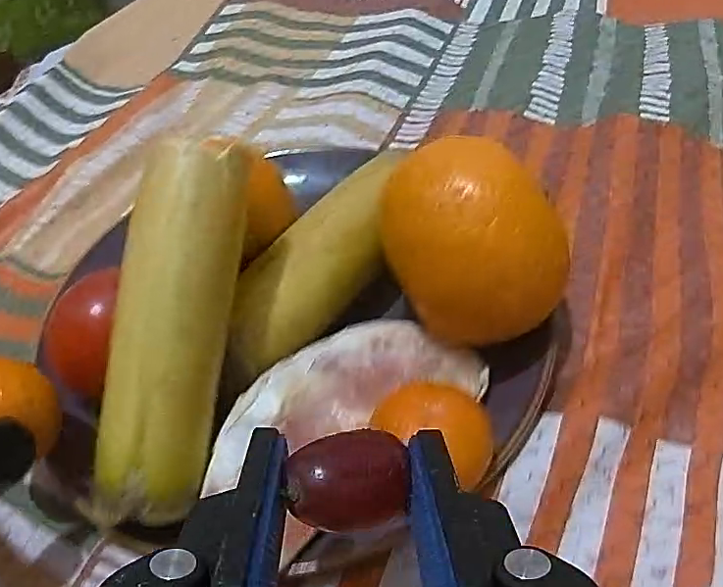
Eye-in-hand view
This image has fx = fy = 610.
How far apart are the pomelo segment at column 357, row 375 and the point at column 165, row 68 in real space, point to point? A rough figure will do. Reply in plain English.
Roughly 34 cm in a straight line.

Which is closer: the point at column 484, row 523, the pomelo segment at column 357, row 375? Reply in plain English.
Closer: the point at column 484, row 523

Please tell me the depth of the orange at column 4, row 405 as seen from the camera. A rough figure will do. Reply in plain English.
The orange at column 4, row 405 sits about 15 cm away.

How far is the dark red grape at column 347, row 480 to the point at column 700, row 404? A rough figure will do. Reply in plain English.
Roughly 13 cm in a straight line.

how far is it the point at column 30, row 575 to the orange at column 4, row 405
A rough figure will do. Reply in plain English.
Close to 7 cm.

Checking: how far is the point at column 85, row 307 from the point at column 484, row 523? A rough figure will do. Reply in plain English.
It's about 15 cm.

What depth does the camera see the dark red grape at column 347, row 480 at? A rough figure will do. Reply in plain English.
The camera is 11 cm from the dark red grape at column 347, row 480.

